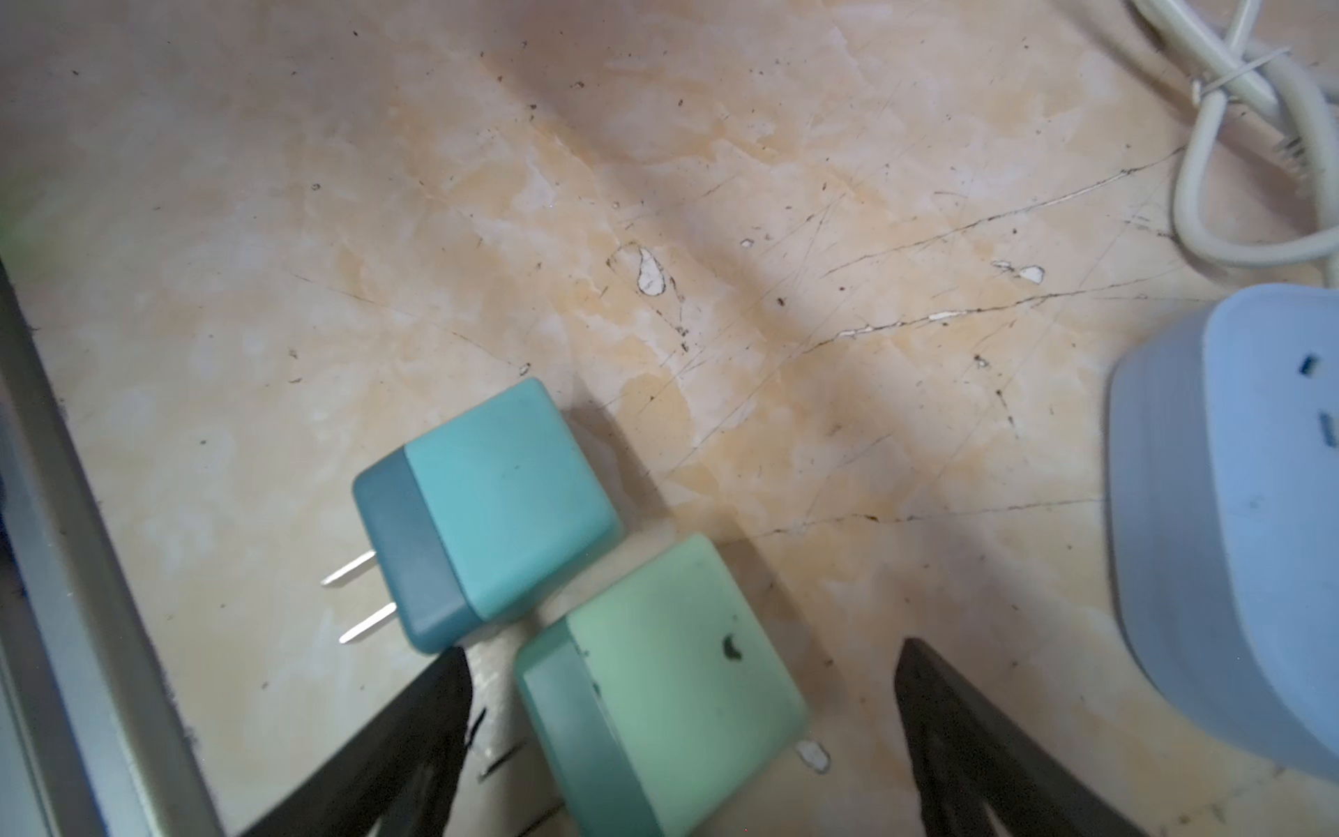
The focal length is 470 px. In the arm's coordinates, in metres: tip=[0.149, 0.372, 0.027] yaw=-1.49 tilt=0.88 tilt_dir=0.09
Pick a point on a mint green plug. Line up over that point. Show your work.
Mint green plug: at (667, 696)
Spot straight below the gripper: (677, 678)
Gap right in the picture: about -0.001 m
Gap up in the picture: about -0.003 m
Picture right, in the arm's axes = (cos(yaw), sin(yaw)) = (cos(-1.49), sin(-1.49)) = (0.081, -0.997)
Picture up, in the arm's axes = (-sin(yaw), cos(yaw)) = (0.997, 0.081)
Move = gap right * picture right + gap up * picture up = -0.001 * (0.081, -0.997) + (-0.003) * (0.997, 0.081) = (-0.003, 0.001) m
Target = tip + move = (0.149, 0.372) + (-0.003, 0.001) = (0.146, 0.373) m
Length of the move = sqrt((-0.003)^2 + 0.001^2) = 0.003 m
Lined up to begin with (within 0.02 m)? 0.003 < 0.02, so yes
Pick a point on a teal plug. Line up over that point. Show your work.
Teal plug: at (499, 499)
Spot straight below the gripper: (677, 678)
Gap right in the picture: about -0.037 m
Gap up in the picture: about 0.031 m
Picture right, in the arm's axes = (cos(yaw), sin(yaw)) = (cos(-1.49), sin(-1.49)) = (0.081, -0.997)
Picture up, in the arm's axes = (-sin(yaw), cos(yaw)) = (0.997, 0.081)
Move = gap right * picture right + gap up * picture up = -0.037 * (0.081, -0.997) + 0.031 * (0.997, 0.081) = (0.028, 0.039) m
Target = tip + move = (0.149, 0.372) + (0.028, 0.039) = (0.177, 0.411) m
Length of the move = sqrt(0.028^2 + 0.039^2) = 0.048 m
Lined up to begin with (within 0.02 m)? 0.048 >= 0.02, so no
